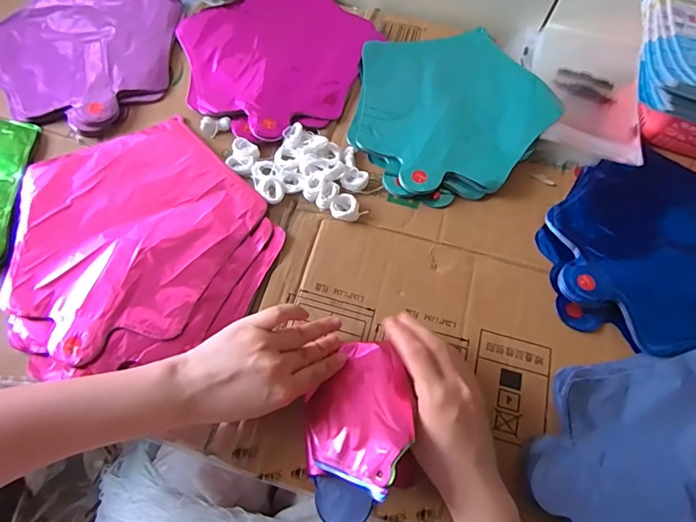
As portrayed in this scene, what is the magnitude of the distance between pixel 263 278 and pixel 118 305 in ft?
0.426

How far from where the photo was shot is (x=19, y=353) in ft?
1.258

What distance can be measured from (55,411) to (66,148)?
307mm

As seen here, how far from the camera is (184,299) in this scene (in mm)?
402

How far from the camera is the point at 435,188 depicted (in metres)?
0.466

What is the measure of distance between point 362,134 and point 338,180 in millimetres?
72

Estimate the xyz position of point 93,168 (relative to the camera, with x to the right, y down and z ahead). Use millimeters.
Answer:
(-267, -97, 459)

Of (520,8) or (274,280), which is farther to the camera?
(520,8)

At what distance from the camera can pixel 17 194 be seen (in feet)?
1.433

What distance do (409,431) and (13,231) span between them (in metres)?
0.407

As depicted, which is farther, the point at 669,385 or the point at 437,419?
the point at 669,385

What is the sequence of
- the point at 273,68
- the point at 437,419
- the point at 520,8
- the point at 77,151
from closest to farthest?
the point at 437,419 < the point at 77,151 < the point at 273,68 < the point at 520,8

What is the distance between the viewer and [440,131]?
501 mm

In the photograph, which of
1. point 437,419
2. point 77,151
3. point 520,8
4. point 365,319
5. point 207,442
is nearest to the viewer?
point 437,419

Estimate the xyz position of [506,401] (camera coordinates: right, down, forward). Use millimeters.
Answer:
(138, 122, 402)

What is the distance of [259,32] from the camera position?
55.8cm

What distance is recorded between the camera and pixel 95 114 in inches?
18.87

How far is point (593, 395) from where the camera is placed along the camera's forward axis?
390 mm

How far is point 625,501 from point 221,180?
17.66 inches

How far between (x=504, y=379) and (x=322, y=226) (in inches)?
8.78

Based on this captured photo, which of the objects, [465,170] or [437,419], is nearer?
[437,419]

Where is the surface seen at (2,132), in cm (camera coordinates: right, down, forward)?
(-37.3, -13.9, 46.8)

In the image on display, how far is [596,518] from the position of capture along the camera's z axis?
14.06 inches
